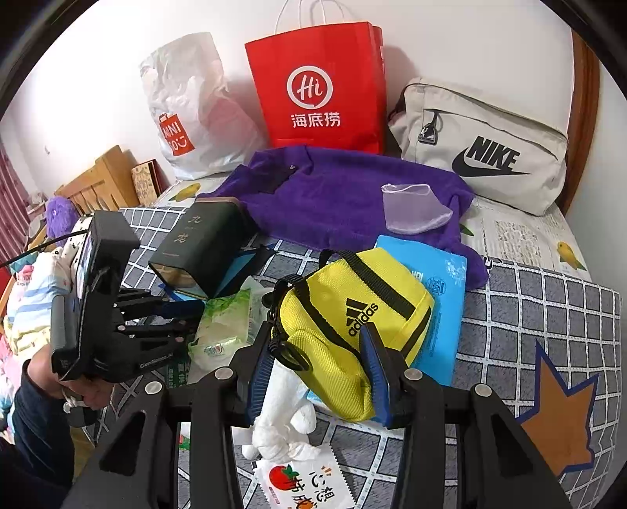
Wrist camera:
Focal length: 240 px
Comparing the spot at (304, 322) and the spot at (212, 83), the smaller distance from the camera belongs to the spot at (304, 322).
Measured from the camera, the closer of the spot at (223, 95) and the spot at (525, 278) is the spot at (525, 278).
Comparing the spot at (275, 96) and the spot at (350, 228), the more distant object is the spot at (275, 96).
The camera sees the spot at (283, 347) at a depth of 10.4 cm.
